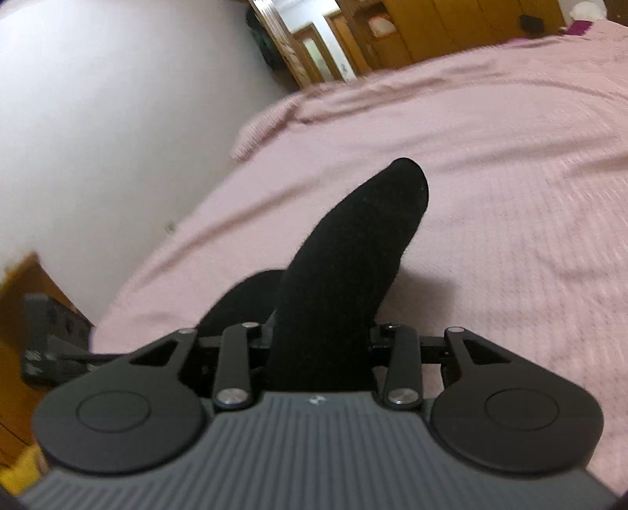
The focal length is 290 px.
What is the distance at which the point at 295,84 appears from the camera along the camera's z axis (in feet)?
10.27

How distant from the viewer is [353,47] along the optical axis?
276.1 centimetres

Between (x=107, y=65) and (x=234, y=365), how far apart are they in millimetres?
2388

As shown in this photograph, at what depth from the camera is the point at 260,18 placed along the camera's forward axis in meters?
2.25

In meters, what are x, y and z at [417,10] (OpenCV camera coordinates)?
(0.894, -2.146, 1.869)

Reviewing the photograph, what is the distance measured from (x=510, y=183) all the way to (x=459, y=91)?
495 millimetres

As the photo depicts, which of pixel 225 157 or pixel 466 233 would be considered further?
pixel 225 157

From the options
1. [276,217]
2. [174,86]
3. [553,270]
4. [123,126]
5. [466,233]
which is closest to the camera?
[553,270]

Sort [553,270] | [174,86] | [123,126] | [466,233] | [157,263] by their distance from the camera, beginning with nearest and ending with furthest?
[553,270]
[466,233]
[157,263]
[123,126]
[174,86]

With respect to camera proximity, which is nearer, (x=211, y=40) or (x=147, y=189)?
(x=147, y=189)

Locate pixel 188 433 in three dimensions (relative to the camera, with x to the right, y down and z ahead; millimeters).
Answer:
(-25, 35, 43)

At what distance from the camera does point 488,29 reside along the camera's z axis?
1700 mm

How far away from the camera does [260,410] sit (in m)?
0.05

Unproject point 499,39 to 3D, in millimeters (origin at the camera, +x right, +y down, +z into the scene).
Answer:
(1609, -1865, 1720)

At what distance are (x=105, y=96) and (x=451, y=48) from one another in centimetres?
284.6

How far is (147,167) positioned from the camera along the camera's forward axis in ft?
5.60

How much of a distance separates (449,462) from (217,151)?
98.03 inches

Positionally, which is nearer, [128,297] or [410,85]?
[128,297]

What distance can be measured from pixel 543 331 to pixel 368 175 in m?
0.36

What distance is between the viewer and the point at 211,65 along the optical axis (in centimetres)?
219.4

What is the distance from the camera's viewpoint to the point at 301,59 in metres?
2.73

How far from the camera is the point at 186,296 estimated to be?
1.479 ft

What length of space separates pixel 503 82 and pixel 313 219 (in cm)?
61.7
